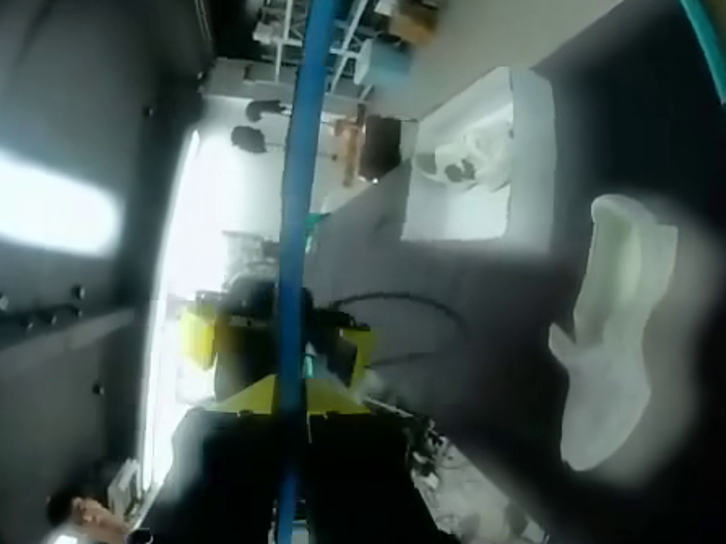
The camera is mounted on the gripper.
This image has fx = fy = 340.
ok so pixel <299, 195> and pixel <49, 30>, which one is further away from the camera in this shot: Pixel <49, 30>.
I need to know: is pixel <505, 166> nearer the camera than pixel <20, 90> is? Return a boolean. True
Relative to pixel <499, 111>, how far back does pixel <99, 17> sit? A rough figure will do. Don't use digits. One hundred twenty-five centimetres.
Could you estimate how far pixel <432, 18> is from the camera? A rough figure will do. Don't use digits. Two hundred fifty-four centimetres.
